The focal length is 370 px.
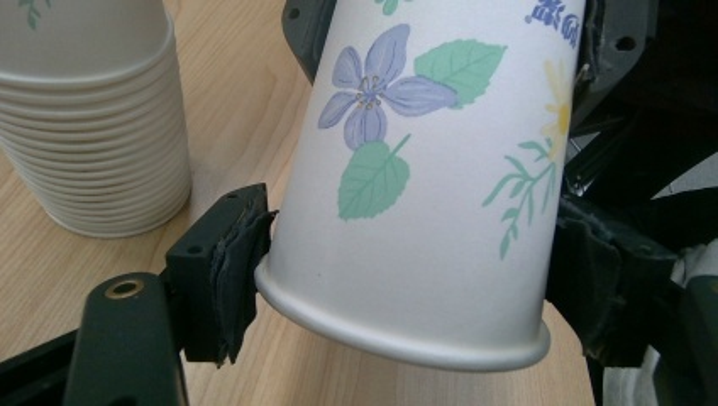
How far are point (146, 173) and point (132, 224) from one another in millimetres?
36

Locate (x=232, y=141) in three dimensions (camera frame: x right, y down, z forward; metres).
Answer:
(-0.083, -0.041, 0.243)

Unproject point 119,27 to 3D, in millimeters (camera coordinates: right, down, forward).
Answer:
(-76, -56, 116)

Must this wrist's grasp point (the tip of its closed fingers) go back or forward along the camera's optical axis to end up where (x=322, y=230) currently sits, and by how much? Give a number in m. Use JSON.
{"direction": "back", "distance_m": 0.041}

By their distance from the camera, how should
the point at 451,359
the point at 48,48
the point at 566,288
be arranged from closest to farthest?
the point at 451,359 < the point at 566,288 < the point at 48,48

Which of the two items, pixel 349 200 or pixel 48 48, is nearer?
pixel 349 200

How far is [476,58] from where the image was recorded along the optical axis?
2.53 inches

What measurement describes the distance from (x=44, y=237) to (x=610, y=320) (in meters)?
0.227

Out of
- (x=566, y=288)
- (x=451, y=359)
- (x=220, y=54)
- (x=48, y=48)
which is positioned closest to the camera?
(x=451, y=359)

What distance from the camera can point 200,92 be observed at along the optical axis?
261 mm

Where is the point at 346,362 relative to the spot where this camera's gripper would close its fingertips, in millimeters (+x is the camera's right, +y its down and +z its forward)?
(-16, 76, 68)

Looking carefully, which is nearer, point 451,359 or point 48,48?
point 451,359

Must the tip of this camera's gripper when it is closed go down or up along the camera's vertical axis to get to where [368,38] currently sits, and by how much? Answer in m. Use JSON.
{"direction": "up", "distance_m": 0.034}

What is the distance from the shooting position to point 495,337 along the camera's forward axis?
65 mm

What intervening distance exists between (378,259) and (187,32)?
31.0 centimetres

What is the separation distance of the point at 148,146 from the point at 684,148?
0.471 m

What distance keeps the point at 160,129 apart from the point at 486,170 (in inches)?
5.55

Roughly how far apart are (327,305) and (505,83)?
0.051m

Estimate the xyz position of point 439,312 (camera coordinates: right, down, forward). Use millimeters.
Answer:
(14, 19, 63)

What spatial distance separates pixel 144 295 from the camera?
64mm

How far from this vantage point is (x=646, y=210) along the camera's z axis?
386 millimetres

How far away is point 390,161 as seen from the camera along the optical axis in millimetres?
67

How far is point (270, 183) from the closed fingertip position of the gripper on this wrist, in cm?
13.7

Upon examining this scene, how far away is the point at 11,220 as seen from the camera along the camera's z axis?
177mm

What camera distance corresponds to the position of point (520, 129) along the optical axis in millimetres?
66

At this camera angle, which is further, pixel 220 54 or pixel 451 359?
pixel 220 54

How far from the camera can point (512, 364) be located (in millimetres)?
66
